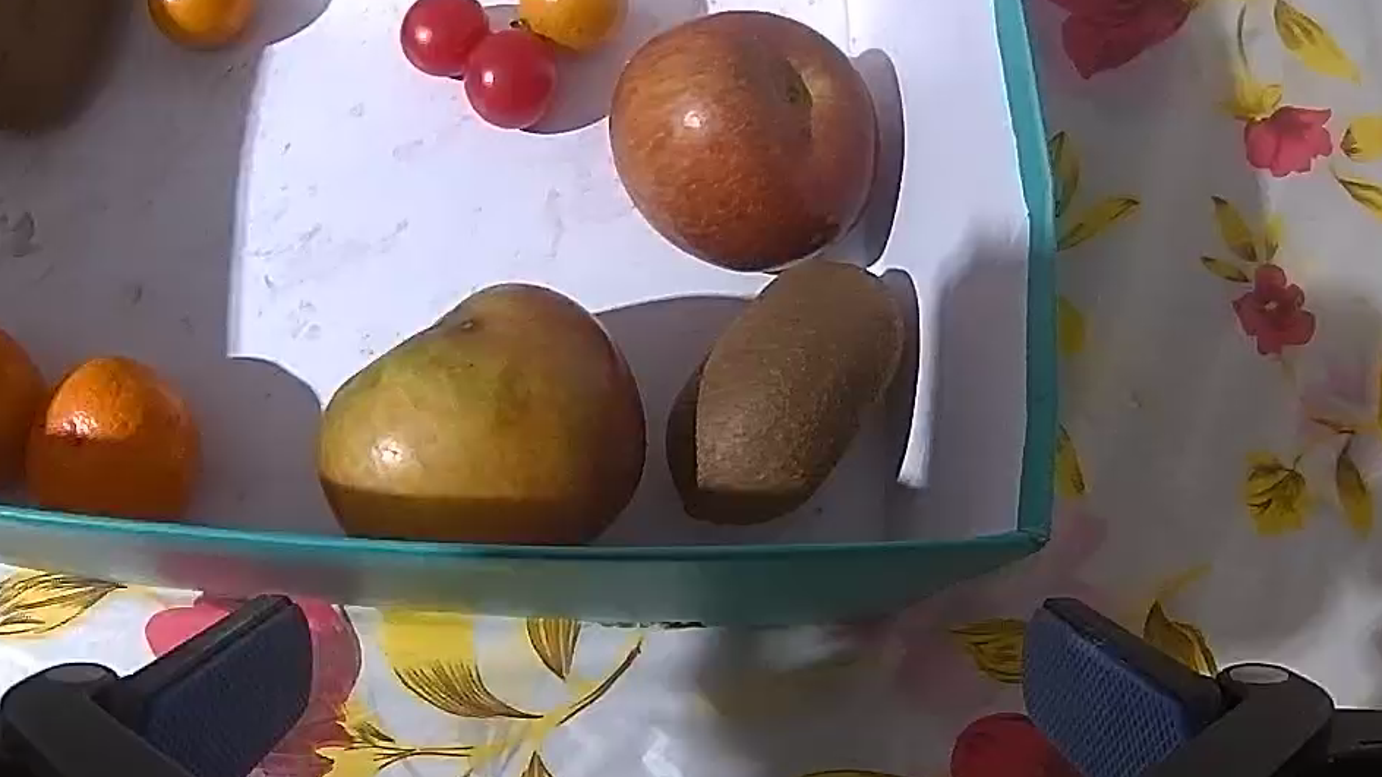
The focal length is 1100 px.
Query: Measuring x from the photo's centre, increasing to the right, is the round orange fruit at pixel 116,444's horizontal error negative or positive?
Result: negative
Query: Would panning the wrist camera slightly right bring the round orange fruit at pixel 116,444 nearer the image centre?
Result: no
